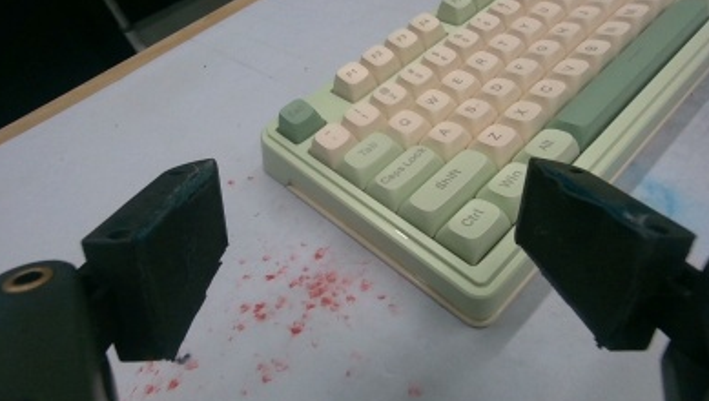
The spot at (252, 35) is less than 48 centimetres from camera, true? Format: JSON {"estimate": true}
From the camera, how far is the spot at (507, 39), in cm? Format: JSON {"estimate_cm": 20.7}
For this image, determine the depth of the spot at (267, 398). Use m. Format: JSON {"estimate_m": 0.143}
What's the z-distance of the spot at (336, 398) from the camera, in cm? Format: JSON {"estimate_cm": 13.8}
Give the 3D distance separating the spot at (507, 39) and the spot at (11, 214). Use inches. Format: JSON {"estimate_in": 12.8}
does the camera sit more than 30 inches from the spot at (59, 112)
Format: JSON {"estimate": false}
